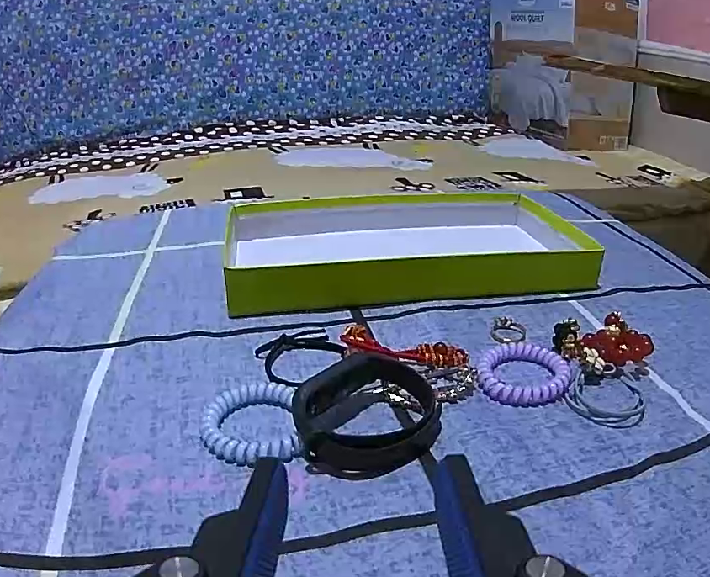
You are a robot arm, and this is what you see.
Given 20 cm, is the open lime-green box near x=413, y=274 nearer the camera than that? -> No.
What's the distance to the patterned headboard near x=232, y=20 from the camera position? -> Approximately 134.2 cm.
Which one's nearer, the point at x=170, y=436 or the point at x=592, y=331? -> The point at x=170, y=436.
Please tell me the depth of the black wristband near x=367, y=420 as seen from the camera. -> Approximately 23.6 cm.
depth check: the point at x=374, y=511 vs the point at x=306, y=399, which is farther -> The point at x=306, y=399.
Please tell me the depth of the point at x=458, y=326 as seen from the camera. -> Approximately 31.4 cm.
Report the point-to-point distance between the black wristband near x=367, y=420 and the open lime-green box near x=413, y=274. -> Approximately 13.0 cm.
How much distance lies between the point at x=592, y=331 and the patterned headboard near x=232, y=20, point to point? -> Approximately 140.8 cm.
